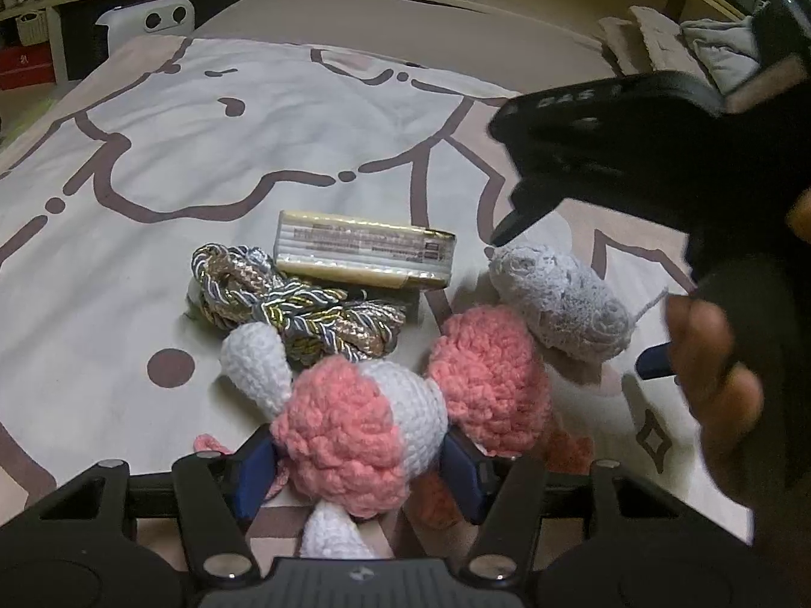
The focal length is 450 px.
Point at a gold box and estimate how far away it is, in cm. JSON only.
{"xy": [364, 255], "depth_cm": 18.1}
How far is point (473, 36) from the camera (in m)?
0.636
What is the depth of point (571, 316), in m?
0.202
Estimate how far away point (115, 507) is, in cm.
7.4
